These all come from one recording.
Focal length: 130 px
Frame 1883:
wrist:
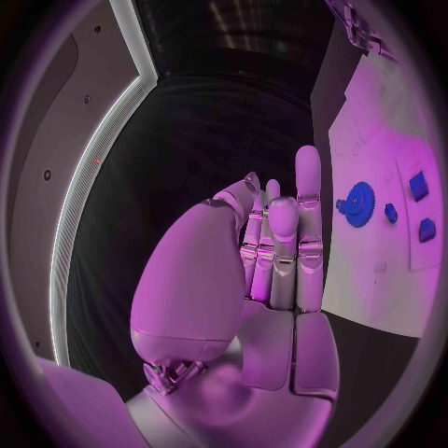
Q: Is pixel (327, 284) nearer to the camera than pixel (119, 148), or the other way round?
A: Pixel (327, 284)
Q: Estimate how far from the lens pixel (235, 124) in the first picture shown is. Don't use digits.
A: Twenty-seven inches
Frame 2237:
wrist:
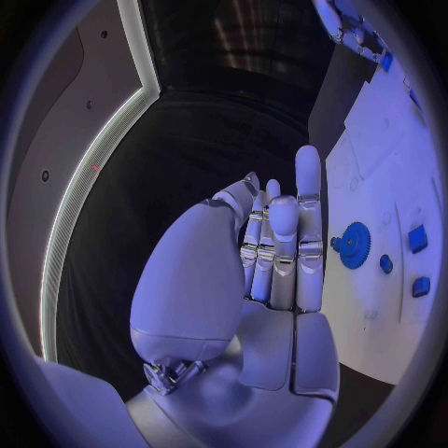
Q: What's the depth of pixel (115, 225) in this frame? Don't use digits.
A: Twenty-five inches
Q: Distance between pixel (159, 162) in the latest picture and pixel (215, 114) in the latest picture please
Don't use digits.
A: Twenty-one inches
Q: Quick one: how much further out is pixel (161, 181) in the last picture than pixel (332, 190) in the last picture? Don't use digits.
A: Eighteen inches
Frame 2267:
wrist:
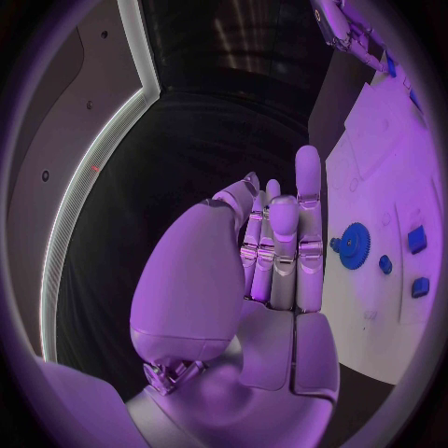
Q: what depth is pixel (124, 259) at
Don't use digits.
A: Twenty-three inches
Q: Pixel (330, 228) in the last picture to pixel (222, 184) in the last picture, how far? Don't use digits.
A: Twenty-one inches
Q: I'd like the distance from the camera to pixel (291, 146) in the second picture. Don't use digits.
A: Twenty-eight inches
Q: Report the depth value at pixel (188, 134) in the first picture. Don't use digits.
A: Twenty-eight inches
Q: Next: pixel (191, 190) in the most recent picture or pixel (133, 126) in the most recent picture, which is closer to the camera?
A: Pixel (191, 190) in the most recent picture
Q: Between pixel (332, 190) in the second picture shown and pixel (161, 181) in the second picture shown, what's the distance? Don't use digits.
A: Thirty-two inches
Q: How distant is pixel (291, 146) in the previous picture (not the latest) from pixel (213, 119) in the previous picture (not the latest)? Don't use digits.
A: Twenty-three inches
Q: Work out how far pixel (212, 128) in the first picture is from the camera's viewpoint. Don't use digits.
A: Twenty-eight inches
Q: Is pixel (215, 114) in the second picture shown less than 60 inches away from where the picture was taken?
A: Yes
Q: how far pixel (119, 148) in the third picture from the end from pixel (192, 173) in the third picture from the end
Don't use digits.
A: Thirty-four inches
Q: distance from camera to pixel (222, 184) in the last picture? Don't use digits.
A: Twenty-six inches
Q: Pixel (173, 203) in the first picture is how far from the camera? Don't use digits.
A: Twenty-five inches
